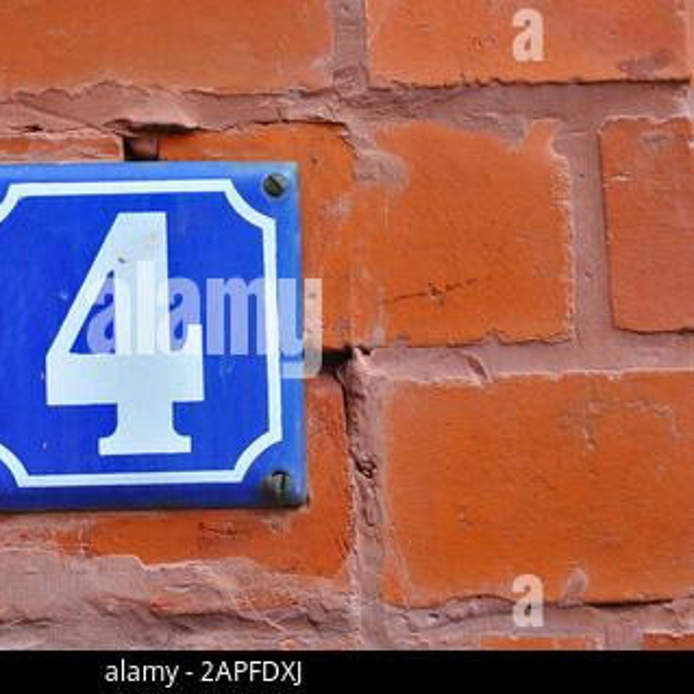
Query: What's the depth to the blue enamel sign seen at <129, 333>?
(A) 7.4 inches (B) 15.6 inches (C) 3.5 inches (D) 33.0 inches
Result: D
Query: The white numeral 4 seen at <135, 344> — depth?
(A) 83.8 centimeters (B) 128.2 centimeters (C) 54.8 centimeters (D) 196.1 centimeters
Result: A
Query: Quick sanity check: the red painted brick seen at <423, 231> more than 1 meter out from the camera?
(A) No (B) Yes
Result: A
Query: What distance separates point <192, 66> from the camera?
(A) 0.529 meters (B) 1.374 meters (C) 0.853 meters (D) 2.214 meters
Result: C
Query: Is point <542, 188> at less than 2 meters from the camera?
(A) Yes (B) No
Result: A
